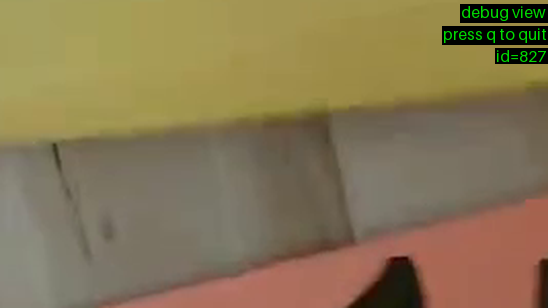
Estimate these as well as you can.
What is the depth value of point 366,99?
15.1 cm
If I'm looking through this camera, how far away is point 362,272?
15.7 cm
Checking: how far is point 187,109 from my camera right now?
16.9 cm
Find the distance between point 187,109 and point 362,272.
5.7 cm
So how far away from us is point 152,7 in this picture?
16.9 cm
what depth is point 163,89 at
17.1 cm
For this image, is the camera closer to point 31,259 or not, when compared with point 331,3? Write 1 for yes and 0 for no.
0
